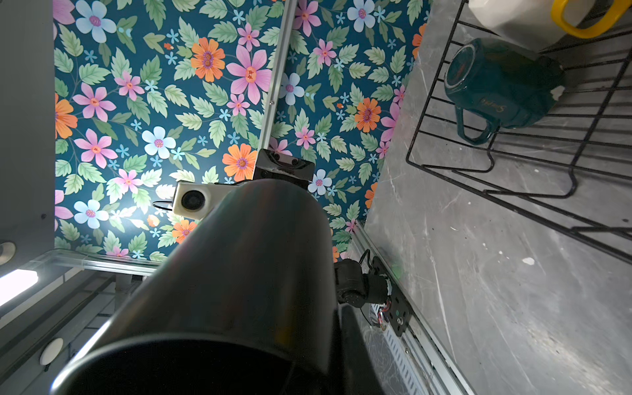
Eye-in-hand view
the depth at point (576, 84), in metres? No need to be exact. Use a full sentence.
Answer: The camera sees point (576, 84) at a depth of 0.27 m.
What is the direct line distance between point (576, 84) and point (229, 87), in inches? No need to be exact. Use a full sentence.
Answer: Taking depth into account, point (576, 84) and point (229, 87) are 29 in apart.
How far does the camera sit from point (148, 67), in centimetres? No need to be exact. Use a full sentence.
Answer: Looking through the camera, point (148, 67) is about 62 cm away.
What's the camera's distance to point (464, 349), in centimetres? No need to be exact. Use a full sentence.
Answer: The camera is separated from point (464, 349) by 34 cm.
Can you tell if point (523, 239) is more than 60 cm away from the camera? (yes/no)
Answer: no
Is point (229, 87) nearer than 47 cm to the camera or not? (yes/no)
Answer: no
